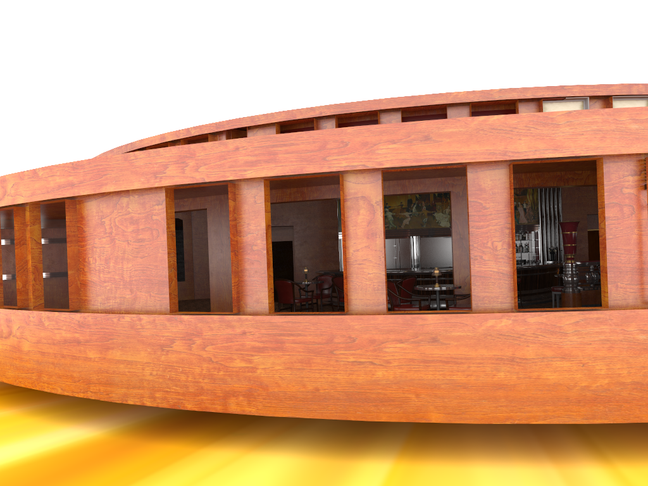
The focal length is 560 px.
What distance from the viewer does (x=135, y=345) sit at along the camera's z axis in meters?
6.59

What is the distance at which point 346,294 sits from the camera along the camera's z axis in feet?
19.1

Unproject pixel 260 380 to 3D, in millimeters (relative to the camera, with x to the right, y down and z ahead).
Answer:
(-675, 1379, 5957)

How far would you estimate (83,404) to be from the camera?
8426 millimetres

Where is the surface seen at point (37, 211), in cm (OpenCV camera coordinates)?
(-396, -55, 776)

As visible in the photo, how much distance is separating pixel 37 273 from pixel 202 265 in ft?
27.7

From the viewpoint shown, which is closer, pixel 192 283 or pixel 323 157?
pixel 323 157

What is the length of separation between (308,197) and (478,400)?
169 inches

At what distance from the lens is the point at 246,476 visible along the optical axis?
5.45 metres

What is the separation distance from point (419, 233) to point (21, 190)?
12129mm

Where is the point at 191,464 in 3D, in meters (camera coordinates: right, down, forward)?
(-1.38, 2.22, 5.82)

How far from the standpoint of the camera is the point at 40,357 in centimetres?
749

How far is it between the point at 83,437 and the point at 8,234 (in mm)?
8055

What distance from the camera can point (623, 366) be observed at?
5274mm

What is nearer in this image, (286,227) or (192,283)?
(192,283)

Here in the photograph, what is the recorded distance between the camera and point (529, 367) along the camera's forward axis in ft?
17.6

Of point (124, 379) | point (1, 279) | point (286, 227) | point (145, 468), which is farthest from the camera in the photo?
point (286, 227)

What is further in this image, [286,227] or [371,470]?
[286,227]

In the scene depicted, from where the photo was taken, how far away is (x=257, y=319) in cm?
596

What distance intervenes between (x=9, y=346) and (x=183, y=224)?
8318 mm

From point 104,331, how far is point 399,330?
3.63 m

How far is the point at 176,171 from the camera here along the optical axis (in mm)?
6288

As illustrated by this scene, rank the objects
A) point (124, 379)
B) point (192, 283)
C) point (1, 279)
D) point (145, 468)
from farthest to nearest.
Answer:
point (192, 283), point (1, 279), point (124, 379), point (145, 468)
